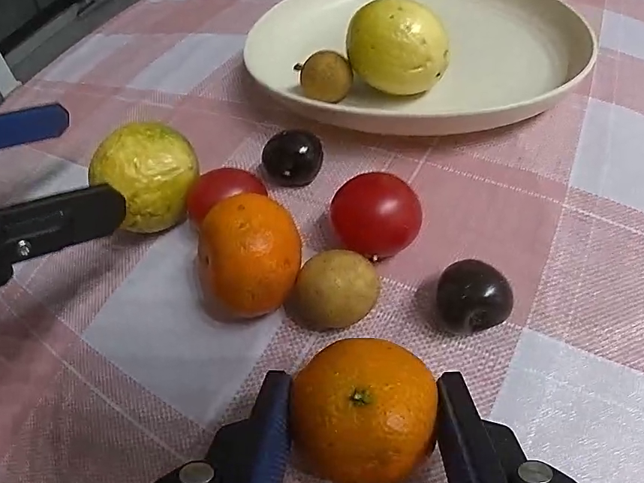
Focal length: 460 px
### Which one is less deep in the scene, the cream plate seen at (530, 19) or the tomato seen at (376, 214)?
the tomato

### Which one is less deep in the scene, the bumpy yellow-green fruit seen at (145, 176) or the dark plum seen at (475, 297)?
the dark plum

### Tell me if the tan fruit seen at (338, 289) would slide into a 3.8 cm opening without touching the sides. True or false?
true

### How far away from the viewer does the tan fruit seen at (338, 289) sit?
roughly 12.8 cm

### gripper aperture needed for the dark plum seen at (475, 297)?
roughly 2.3 cm

